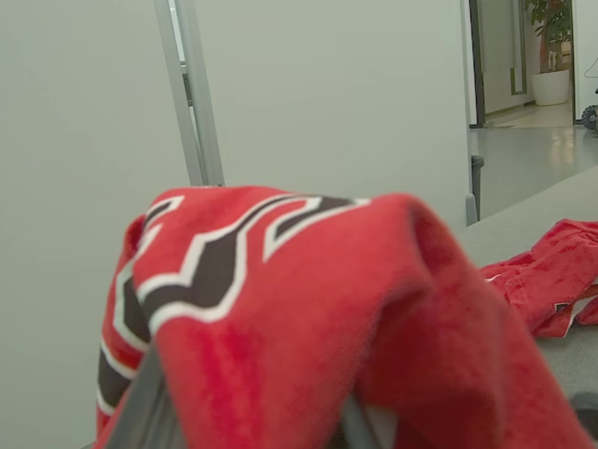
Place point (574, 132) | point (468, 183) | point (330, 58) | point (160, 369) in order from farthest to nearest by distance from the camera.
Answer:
point (574, 132) > point (468, 183) > point (330, 58) > point (160, 369)

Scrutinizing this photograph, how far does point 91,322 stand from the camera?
72.5 centimetres

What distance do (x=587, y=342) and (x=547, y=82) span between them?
4.928 metres

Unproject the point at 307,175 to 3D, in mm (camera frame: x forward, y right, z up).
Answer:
(1025, 21, 122)

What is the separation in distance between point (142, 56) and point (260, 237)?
0.770 meters

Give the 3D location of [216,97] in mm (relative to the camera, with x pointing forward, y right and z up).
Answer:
(833, -171, 267)

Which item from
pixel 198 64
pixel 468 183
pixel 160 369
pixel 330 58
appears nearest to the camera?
pixel 160 369

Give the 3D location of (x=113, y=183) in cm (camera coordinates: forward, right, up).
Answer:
(71.4, -34.1, 7.6)

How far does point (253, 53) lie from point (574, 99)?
381.2cm

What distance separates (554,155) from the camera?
314.4 cm

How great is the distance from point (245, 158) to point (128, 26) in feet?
1.180

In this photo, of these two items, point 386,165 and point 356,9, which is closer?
point 356,9

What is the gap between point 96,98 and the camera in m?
0.669

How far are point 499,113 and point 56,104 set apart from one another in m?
4.796

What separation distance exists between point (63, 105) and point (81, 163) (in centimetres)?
10.4

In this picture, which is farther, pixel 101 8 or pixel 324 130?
pixel 324 130

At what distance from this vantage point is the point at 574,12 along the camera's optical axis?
3590 mm

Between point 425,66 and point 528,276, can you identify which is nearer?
point 528,276

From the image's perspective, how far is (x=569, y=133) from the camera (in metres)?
3.684

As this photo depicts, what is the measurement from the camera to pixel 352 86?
3.543 ft

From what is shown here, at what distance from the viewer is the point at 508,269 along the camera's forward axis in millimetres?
532

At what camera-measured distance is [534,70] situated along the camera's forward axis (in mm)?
4629

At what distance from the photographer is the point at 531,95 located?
15.468ft
